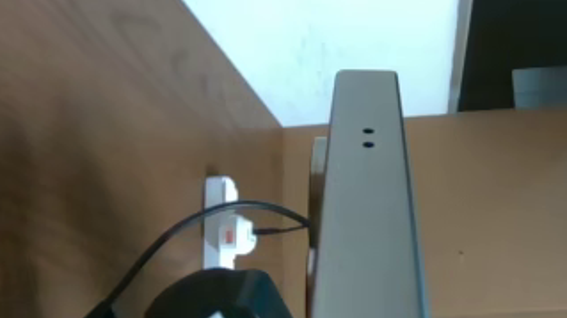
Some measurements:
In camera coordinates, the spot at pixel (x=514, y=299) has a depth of 101.8 cm.
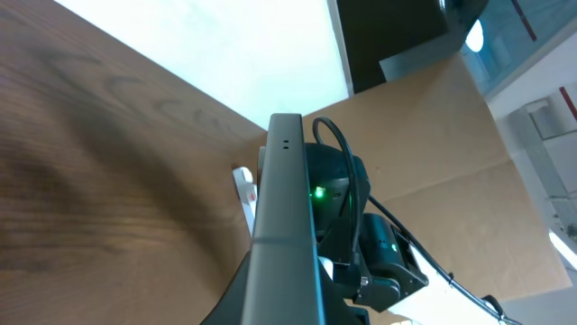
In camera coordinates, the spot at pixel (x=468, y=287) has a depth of 91.0 cm.
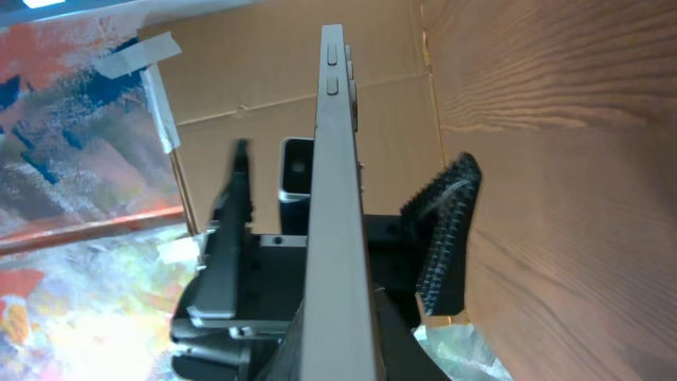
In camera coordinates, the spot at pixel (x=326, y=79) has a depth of 12.5 cm.
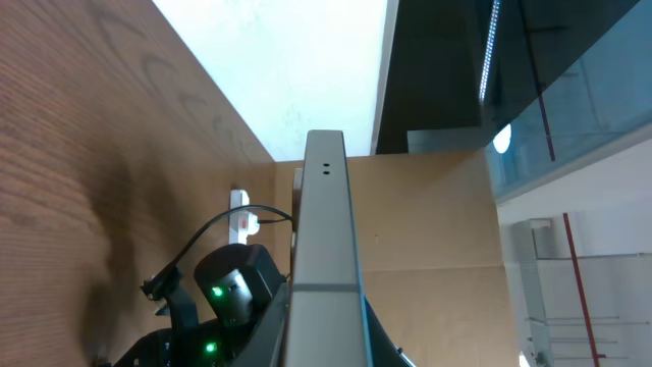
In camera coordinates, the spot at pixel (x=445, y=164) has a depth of 114.5 cm.
